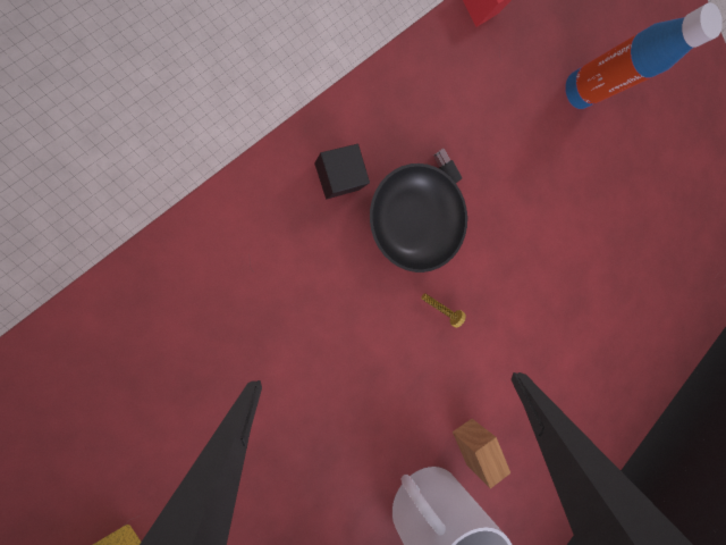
| measured fingertip distance to the mug located at x=448, y=509 | 27.3 cm |
| fingertips to the bottle located at x=642, y=56 along approach axis | 30.1 cm |
| the block located at x=342, y=170 lateral offset from the gripper axis | Left 2.2 cm |
| the plug located at x=447, y=165 lateral offset from the gripper axis | Right 8.7 cm |
| fingertip-to-bowl located at x=419, y=217 distance | 25.4 cm |
| the bottle located at x=642, y=56 left/right of gripper | Right |
